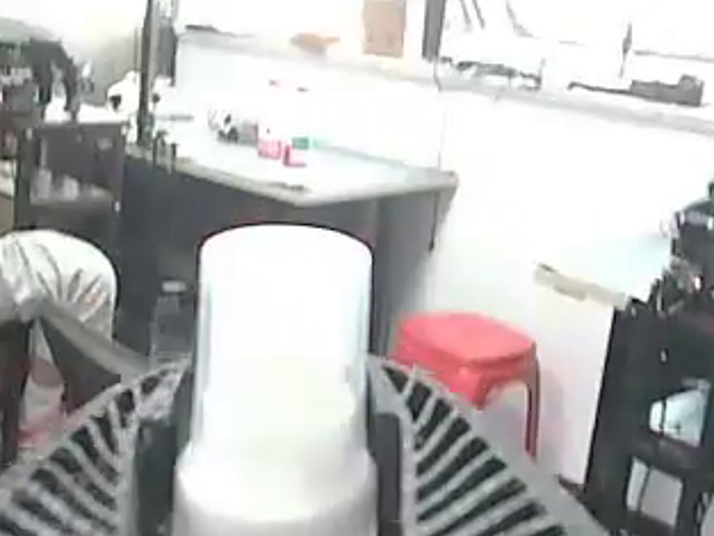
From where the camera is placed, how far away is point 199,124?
2751 millimetres

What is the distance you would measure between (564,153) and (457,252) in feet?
1.25

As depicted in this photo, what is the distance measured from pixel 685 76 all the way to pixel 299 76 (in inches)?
42.40

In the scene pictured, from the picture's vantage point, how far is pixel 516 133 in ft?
8.06

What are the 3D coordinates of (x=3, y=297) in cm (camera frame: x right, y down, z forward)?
(-65.7, 5.5, 191.8)

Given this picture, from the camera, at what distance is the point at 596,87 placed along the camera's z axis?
2.32 metres

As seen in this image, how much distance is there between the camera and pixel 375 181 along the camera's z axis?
2372 millimetres

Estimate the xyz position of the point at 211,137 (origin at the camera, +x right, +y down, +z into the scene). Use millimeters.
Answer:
(-374, -332, 2621)

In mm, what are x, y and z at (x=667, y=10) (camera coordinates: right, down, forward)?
(662, -551, 2203)

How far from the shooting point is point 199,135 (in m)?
2.64

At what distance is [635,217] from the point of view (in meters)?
2.30

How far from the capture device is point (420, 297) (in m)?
2.68

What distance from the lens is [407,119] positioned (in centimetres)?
263.8

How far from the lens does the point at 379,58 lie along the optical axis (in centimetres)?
267.0
